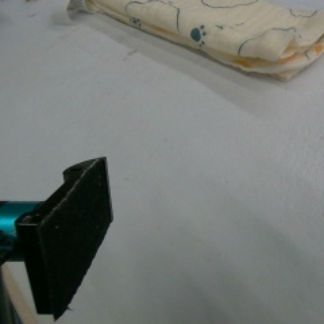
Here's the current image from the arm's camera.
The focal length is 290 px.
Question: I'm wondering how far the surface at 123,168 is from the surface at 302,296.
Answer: 0.118 meters

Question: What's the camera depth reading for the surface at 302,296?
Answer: 0.114 meters

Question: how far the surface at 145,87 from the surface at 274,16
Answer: 0.110 meters

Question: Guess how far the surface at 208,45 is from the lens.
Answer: 0.210 meters

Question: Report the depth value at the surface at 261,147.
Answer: 0.165 meters

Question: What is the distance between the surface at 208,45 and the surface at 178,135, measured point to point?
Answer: 0.075 meters

